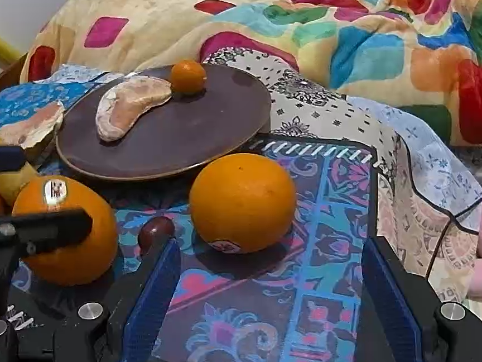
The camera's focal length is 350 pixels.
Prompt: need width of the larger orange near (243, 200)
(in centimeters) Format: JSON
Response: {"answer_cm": 5.9}

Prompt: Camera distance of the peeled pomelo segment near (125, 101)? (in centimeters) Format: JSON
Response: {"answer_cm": 29.8}

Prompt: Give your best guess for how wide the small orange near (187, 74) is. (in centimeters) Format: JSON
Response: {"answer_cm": 3.6}

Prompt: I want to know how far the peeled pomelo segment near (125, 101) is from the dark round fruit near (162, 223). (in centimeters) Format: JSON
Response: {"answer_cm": 15.2}

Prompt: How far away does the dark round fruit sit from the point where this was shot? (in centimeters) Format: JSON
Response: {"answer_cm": 19.9}

